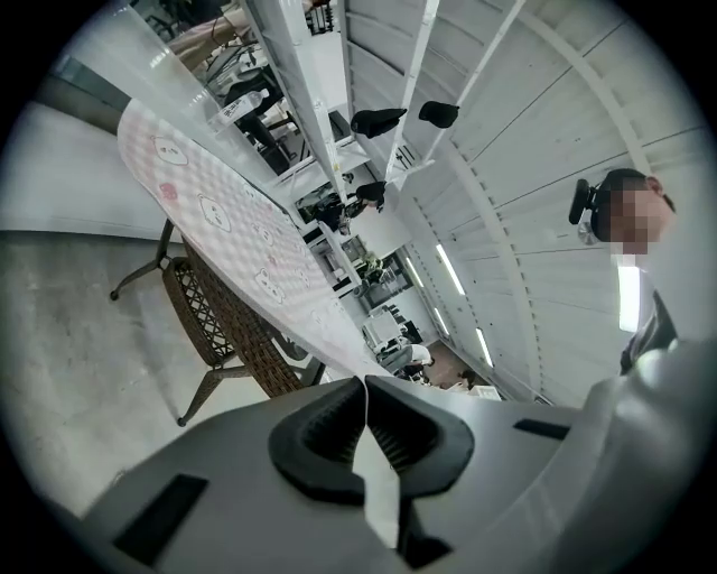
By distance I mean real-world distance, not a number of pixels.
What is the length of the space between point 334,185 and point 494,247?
2.414m

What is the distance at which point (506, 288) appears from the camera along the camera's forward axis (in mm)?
2459

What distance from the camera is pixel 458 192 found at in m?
1.967

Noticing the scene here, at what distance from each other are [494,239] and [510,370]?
331.3 cm

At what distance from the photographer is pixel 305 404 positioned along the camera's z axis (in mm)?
70

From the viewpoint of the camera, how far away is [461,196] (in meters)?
1.995

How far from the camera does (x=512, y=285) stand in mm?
2309

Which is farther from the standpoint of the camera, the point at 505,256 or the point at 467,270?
the point at 467,270

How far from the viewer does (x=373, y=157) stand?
51.68 inches

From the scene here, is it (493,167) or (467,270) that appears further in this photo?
(467,270)

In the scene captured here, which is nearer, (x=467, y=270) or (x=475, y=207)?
(x=475, y=207)

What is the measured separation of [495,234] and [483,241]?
26.9 centimetres

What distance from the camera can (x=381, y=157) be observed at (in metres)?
1.247

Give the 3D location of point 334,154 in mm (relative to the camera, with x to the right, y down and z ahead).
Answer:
(-187, -978, 1033)

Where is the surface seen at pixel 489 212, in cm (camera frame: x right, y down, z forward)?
(171.7, -101.9, 182.9)

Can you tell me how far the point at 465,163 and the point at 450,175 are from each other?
290 mm

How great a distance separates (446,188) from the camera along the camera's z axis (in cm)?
207.1
